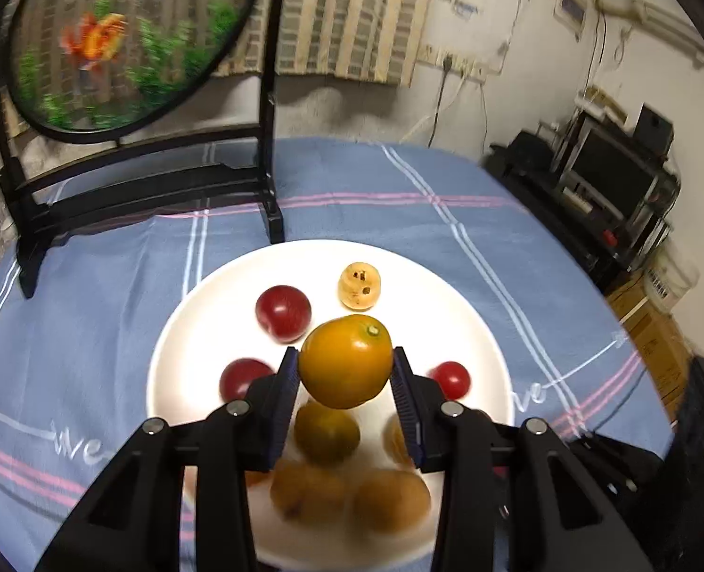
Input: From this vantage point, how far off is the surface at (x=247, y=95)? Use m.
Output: About 0.722 m.
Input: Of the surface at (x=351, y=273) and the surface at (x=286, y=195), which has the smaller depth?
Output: The surface at (x=351, y=273).
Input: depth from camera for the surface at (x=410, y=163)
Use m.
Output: About 0.453 m.
